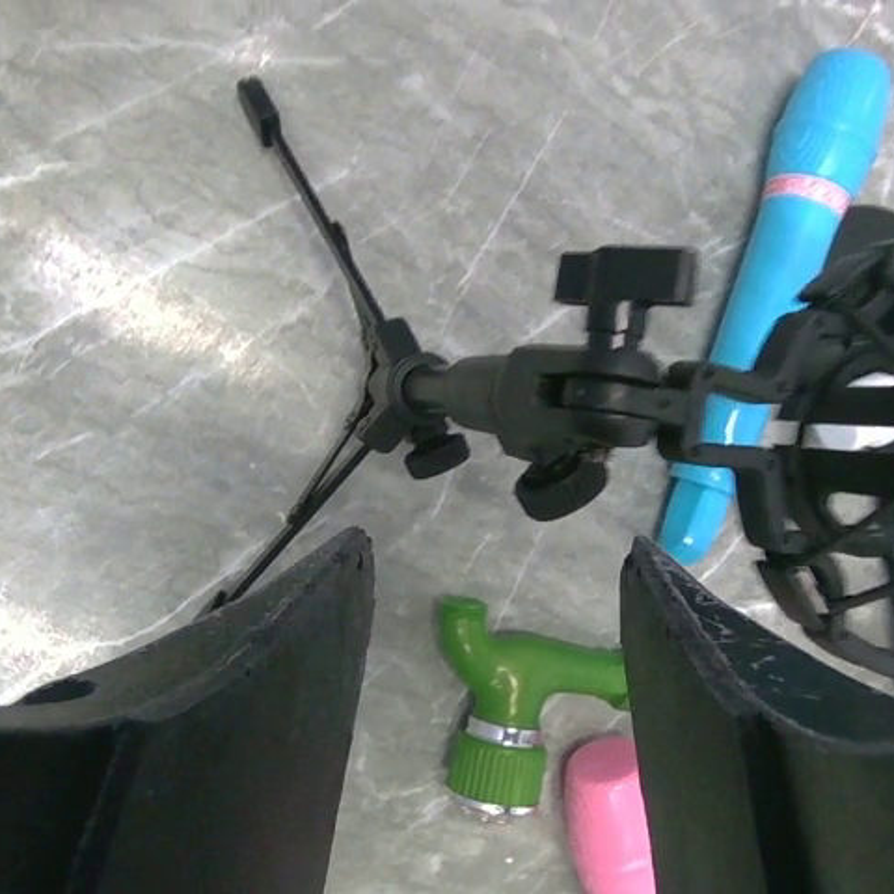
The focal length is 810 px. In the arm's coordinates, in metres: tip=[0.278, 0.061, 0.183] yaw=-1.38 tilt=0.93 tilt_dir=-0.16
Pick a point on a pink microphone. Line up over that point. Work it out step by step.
Pink microphone: at (606, 820)
Where the gripper would land: (324, 482)
Offset right in the picture: about 0.105 m
Offset up in the picture: about -0.136 m
Picture right, in the arm's axes = (cos(yaw), sin(yaw)) = (cos(-1.38), sin(-1.38)) = (0.190, -0.982)
Picture up, in the arm's axes = (-sin(yaw), cos(yaw)) = (0.982, 0.190)
Move = offset right * picture right + offset up * picture up = 0.105 * (0.190, -0.982) + (-0.136) * (0.982, 0.190) = (-0.114, -0.129) m
New position = tip + move = (0.278, 0.061) + (-0.114, -0.129) = (0.164, -0.068) m
Length of the move = sqrt((-0.114)^2 + (-0.129)^2) = 0.172 m
Lined up to begin with (within 0.02 m)? 0.172 >= 0.02, so no
